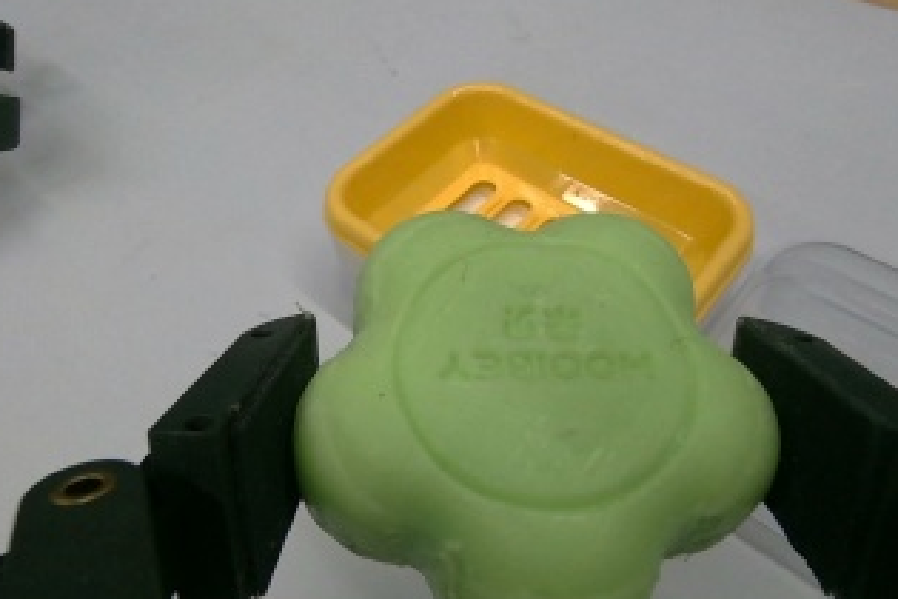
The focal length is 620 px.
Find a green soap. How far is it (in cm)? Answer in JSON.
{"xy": [534, 434], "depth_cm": 6.8}
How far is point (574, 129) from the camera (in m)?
0.230
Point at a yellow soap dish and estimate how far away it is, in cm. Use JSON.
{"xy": [494, 155], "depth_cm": 25.8}
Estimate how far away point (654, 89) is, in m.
0.290
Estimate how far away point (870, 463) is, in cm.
6.9
